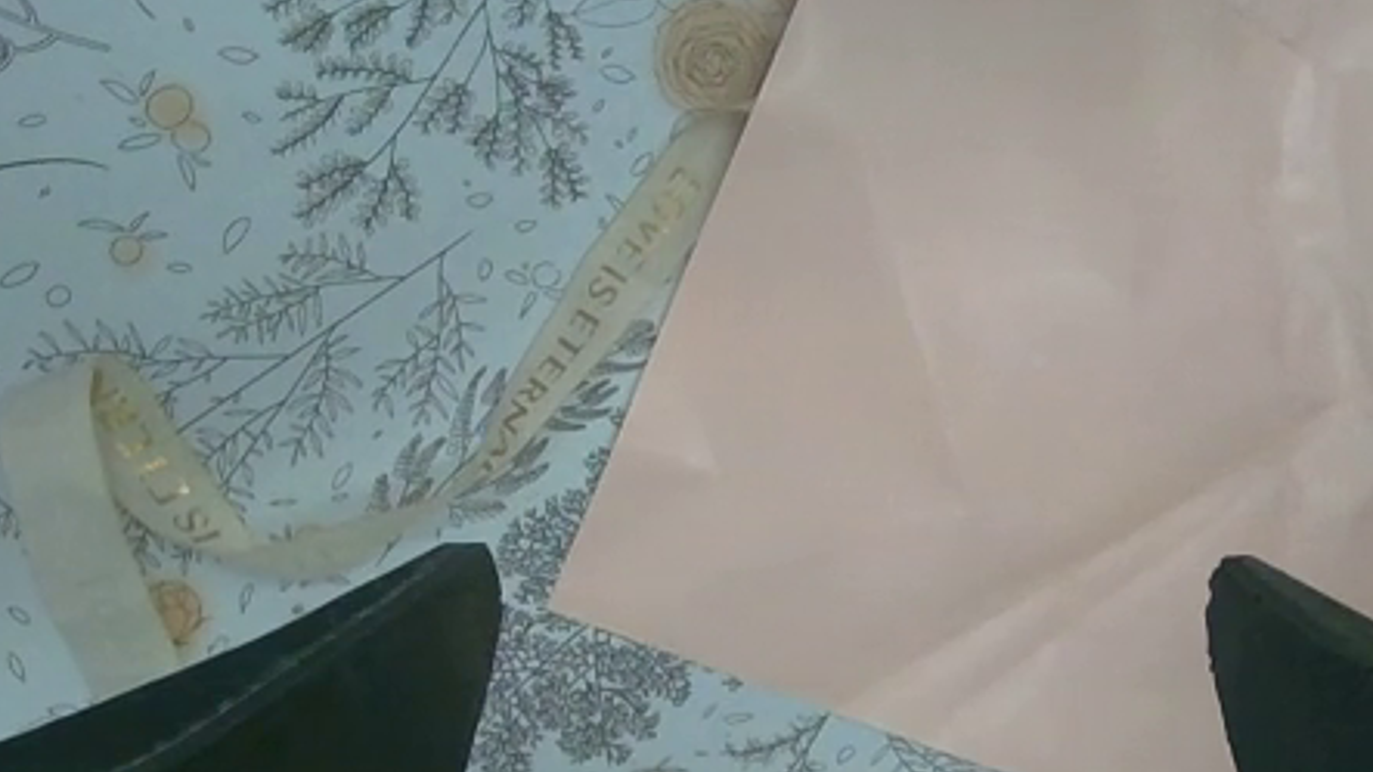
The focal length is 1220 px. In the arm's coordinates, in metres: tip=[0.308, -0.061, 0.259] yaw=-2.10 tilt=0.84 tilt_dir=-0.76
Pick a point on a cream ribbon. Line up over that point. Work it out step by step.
Cream ribbon: at (94, 451)
Where the gripper would land: (672, 441)
Gap right in the image ≈ -0.157 m
Gap up in the image ≈ 0.002 m
Image right, in the arm's axes = (cos(yaw), sin(yaw)) = (cos(-2.10), sin(-2.10)) = (-0.505, -0.863)
Image up, in the arm's axes = (-sin(yaw), cos(yaw)) = (0.863, -0.505)
Move = gap right × image right + gap up × image up = -0.157 × (-0.505, -0.863) + 0.002 × (0.863, -0.505) = (0.081, 0.134) m
New position = tip + move = (0.308, -0.061) + (0.081, 0.134) = (0.389, 0.073) m
Distance to move = √(0.081² + 0.134²) = 0.157 m
Lined up already (within 0.02 m)? 0.157 ≥ 0.02, so no
